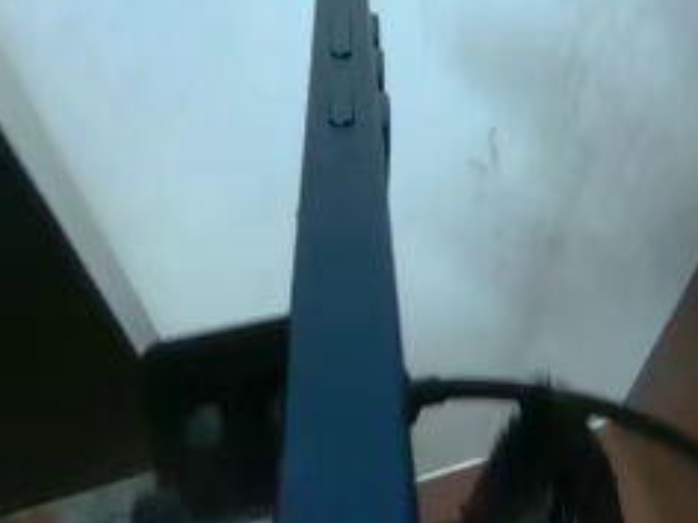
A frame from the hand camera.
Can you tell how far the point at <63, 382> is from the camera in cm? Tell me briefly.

102.1 cm or so.

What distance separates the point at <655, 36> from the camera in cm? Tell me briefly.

Looks like 43.6 cm.

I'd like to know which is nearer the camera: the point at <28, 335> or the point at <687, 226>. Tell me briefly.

The point at <687, 226>.

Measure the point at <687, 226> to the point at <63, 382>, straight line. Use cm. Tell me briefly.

About 67.6 cm, straight-line.

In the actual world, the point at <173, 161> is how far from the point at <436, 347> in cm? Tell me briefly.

roughly 31.2 cm

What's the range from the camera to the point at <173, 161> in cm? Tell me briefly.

Estimated at 42.6 cm.

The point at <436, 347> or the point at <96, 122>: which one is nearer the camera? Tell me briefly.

The point at <96, 122> is closest.

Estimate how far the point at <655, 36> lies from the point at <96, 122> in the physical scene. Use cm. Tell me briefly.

roughly 25.2 cm

